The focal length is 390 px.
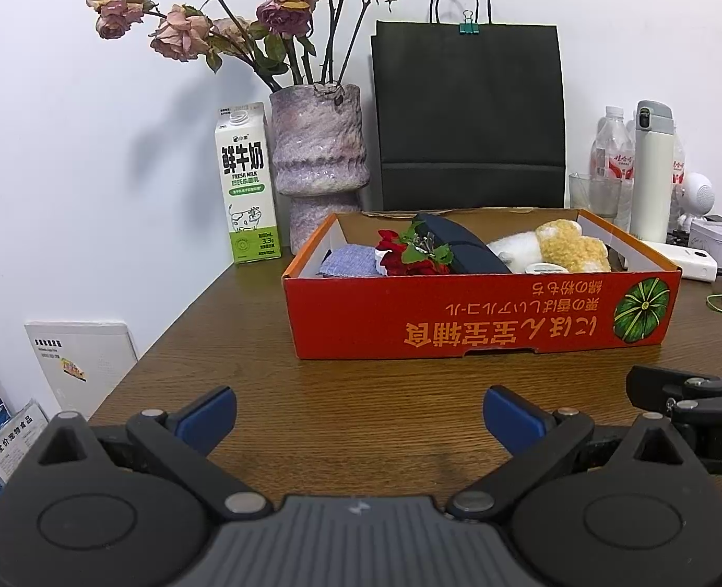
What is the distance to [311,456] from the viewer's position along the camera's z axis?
214 mm

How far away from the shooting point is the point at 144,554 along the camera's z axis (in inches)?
1.59

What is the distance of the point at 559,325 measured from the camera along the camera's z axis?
27.1cm

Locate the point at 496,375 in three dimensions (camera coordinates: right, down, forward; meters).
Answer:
(0.099, 0.060, 0.270)

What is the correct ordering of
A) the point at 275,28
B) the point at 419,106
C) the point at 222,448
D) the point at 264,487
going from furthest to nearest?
the point at 419,106 > the point at 275,28 > the point at 222,448 > the point at 264,487

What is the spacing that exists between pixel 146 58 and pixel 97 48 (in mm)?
140

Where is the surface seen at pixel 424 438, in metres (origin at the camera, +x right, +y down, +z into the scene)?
(0.038, 0.087, 0.220)

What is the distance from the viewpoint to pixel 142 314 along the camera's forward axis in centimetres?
74.8

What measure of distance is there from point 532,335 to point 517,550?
25.5 cm

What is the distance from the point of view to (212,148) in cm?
60.2

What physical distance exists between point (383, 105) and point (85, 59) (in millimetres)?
630

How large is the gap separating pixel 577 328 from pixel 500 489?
254mm

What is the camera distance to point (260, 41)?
46.2 cm

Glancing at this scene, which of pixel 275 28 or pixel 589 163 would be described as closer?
pixel 275 28

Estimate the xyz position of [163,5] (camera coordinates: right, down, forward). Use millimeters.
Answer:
(-357, -520, 492)

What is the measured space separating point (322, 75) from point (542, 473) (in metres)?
0.497

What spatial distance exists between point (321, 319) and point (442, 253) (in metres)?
0.104

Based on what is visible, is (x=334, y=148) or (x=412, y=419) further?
(x=334, y=148)

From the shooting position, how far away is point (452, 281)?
264mm

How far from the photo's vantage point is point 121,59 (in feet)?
1.755

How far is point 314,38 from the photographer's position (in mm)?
517

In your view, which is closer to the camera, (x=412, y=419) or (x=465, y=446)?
(x=465, y=446)

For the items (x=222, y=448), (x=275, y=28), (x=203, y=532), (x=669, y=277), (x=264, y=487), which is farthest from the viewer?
(x=275, y=28)
